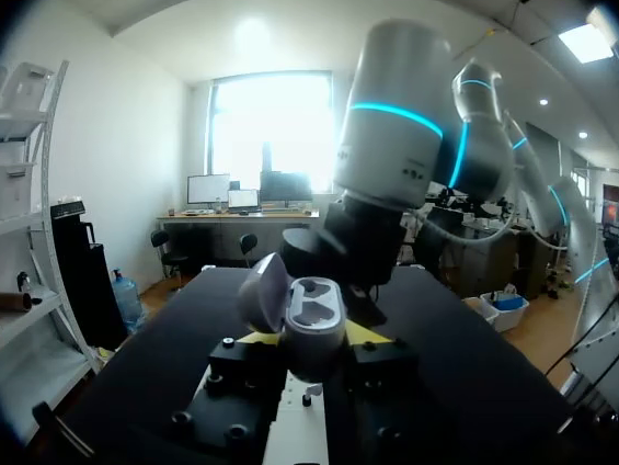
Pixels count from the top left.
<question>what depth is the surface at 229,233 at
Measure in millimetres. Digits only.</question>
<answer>2537</answer>
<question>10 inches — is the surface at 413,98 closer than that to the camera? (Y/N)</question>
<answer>Y</answer>
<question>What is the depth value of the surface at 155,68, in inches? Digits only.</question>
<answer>62.8</answer>
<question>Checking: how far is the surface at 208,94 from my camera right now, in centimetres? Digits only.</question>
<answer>247.4</answer>
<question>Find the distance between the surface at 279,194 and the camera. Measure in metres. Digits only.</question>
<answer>2.481</answer>
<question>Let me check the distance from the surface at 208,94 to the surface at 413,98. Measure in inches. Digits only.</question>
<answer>127.4</answer>
